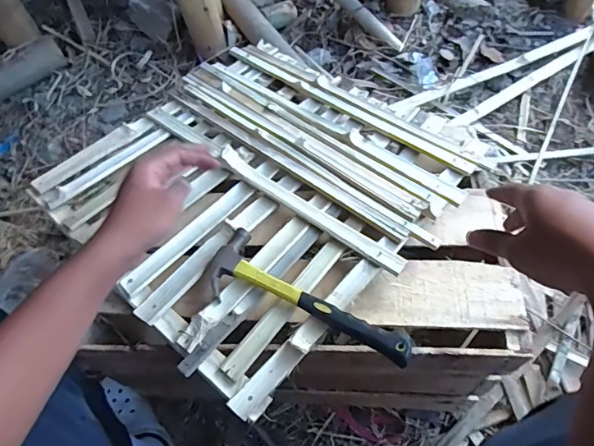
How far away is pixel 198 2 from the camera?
1.128 meters

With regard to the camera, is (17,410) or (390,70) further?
(390,70)

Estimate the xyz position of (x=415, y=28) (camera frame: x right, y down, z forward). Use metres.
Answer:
(0.333, -0.546, 1.274)

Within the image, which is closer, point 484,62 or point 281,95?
point 281,95

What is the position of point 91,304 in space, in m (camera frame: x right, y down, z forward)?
(-0.188, 0.074, 0.417)

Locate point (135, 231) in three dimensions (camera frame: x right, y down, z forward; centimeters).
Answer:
(-15.0, 0.8, 42.4)

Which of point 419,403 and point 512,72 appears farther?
point 512,72

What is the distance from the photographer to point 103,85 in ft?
4.047

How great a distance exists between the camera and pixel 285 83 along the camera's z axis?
2.671ft

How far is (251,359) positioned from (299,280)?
114 millimetres

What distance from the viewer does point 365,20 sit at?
4.059 ft

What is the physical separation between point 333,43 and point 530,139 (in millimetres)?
571

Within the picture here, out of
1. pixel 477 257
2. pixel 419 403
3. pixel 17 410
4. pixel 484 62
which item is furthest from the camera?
pixel 484 62

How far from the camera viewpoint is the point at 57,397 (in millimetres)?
490

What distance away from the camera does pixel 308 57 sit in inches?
47.08

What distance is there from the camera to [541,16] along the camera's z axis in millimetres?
1267

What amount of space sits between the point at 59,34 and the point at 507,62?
1245mm

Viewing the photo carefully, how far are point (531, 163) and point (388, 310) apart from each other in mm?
681

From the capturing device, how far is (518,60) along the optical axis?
115.5 centimetres

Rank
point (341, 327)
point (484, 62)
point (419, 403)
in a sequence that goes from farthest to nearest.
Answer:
point (484, 62) > point (419, 403) > point (341, 327)

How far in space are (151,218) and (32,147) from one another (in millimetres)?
925

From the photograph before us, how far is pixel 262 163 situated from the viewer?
699 millimetres

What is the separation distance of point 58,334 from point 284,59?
642mm
